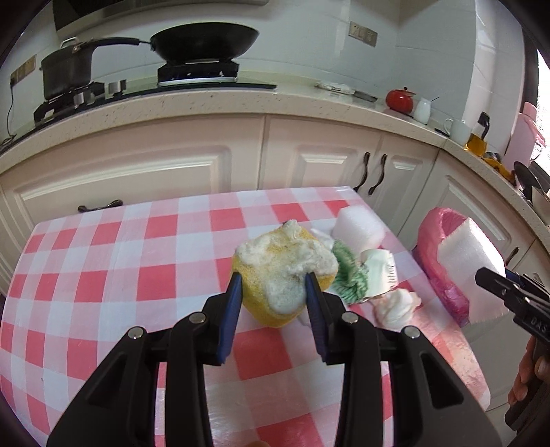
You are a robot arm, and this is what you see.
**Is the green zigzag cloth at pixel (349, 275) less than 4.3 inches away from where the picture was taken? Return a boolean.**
False

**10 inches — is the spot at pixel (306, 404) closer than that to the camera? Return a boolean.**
True

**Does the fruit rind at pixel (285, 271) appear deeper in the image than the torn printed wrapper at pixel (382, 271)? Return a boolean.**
False

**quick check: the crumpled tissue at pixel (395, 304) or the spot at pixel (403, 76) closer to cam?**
In the comparison between the crumpled tissue at pixel (395, 304) and the spot at pixel (403, 76), the closer to the camera is the crumpled tissue at pixel (395, 304).

